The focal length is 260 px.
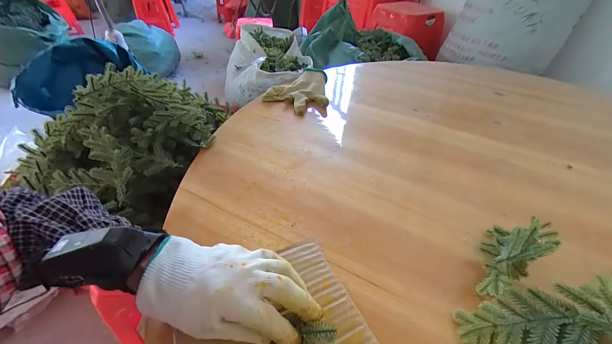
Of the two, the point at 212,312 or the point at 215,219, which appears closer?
the point at 212,312

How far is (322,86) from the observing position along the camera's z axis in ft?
2.02

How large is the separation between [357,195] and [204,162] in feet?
0.84

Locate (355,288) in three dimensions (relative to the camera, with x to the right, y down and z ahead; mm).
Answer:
(55, 130, 292)

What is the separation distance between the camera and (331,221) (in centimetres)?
35.9

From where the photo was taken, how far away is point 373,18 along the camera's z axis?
165.6cm

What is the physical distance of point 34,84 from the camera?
0.74 meters

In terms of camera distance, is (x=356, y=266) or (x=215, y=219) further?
(x=215, y=219)

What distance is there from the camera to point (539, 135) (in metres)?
0.55

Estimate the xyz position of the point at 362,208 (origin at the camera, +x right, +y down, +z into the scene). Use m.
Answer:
(0.082, 0.053, 0.378)

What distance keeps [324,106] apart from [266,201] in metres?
0.30

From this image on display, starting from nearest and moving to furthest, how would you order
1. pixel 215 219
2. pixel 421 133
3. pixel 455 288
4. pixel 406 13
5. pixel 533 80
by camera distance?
pixel 455 288 < pixel 215 219 < pixel 421 133 < pixel 533 80 < pixel 406 13

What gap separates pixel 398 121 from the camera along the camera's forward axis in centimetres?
57.2

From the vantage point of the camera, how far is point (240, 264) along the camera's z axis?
222mm

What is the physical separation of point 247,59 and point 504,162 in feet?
2.44

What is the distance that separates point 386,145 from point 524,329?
329 mm

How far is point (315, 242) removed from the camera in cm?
32.9

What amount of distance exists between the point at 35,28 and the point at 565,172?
300.7cm

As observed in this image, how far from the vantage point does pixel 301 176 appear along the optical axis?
423 mm

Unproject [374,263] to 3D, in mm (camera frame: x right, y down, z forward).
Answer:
(82, 109, 314)

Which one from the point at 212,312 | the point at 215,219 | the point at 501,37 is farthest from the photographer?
the point at 501,37

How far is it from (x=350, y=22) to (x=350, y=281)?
49.33 inches

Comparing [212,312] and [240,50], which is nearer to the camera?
[212,312]
